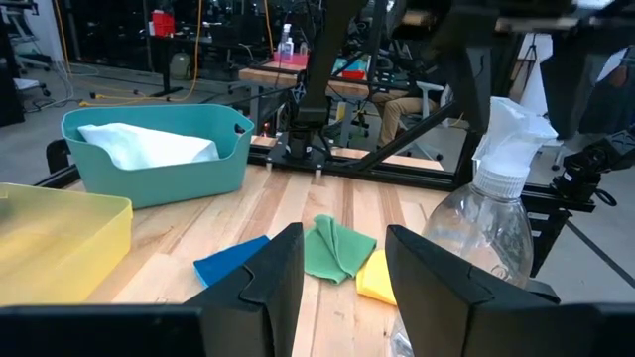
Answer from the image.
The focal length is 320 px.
Question: What lateral direction should the gripper take to retreat from the yellow cloth @ [373, 287]?
Answer: left

Question: Should the gripper move down or up in the image if it needs to back off from the green cloth @ [338, 248]?
Answer: up

Question: As the camera sees it, how much left or right, up or down, and forward or back does the green cloth @ [338, 248] need to travel to get to the yellow cloth @ [373, 287]? (Unit: inches) Round it. Use signs: + is right and up and forward.
Answer: (2, -2, -2)

